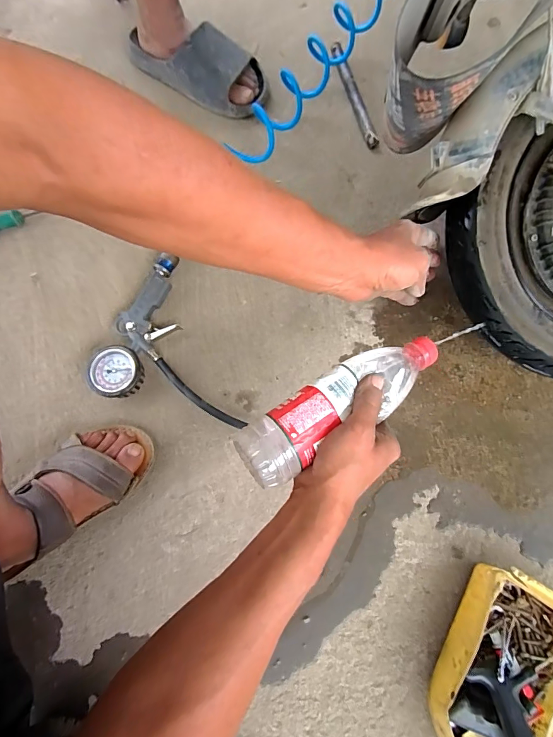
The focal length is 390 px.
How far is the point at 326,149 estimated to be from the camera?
66.4 cm

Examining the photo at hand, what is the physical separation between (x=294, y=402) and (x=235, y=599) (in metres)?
0.166

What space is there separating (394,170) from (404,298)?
28.1cm

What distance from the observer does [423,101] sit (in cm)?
36.6

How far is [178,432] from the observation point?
0.544 meters

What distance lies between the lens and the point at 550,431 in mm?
507

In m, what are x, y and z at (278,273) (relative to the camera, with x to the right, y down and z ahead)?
(0.002, -0.078, 0.337)

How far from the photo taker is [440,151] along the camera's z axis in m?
0.415

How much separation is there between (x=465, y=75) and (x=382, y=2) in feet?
1.595

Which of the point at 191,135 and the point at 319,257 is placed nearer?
the point at 191,135

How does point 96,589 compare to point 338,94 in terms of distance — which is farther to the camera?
point 338,94

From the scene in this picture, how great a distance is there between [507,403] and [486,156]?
31.0 cm

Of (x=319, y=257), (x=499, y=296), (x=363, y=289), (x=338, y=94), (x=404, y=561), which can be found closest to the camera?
(x=319, y=257)

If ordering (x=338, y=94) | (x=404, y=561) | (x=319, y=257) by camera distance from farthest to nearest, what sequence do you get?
(x=338, y=94) > (x=404, y=561) > (x=319, y=257)

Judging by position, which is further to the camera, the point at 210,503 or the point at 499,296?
the point at 210,503

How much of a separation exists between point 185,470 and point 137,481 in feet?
0.201

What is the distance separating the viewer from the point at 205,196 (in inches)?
10.28

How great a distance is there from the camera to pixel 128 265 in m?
0.624

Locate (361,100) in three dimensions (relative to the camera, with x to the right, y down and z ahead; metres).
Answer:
(0.138, -0.425, 0.666)

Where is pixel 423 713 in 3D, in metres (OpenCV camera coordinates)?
(0.172, 0.404, 0.410)

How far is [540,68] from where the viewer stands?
385 millimetres

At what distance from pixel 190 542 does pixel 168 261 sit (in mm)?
400

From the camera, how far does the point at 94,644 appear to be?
0.457m
